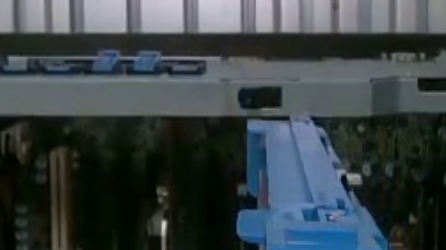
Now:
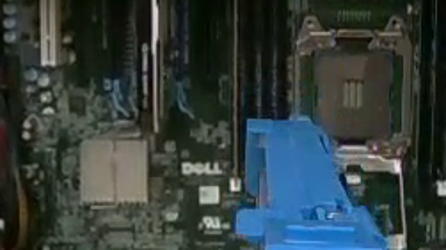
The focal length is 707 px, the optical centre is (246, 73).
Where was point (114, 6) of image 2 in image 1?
[124, 216]
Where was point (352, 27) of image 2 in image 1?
hidden
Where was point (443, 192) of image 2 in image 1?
out of view
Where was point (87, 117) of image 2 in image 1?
out of view
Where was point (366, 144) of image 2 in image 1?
out of view
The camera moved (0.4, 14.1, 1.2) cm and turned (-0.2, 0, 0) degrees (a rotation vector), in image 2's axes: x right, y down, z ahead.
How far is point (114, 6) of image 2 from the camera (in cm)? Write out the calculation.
In image 1: (124, 216)
Lens distortion: small
With the camera's turn undone = (124, 216) rotated by (0.2, 0, 0) degrees = (124, 213)
Shift in y = 213 - 6 = 207 px
Pixels from centre = 213 - 73 = 140 px
Depth = (focal length · move down - pixels from centre · move ahead) / shift = (707 · 14.1 - 140 · 1.2) / 207 = (9968.7 - 168) / 207 = 9800.7 / 207 = 47.3 cm
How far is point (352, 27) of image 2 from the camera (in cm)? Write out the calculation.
In image 1: hidden, so can't triangulate
Depth ≈ 46.8 cm
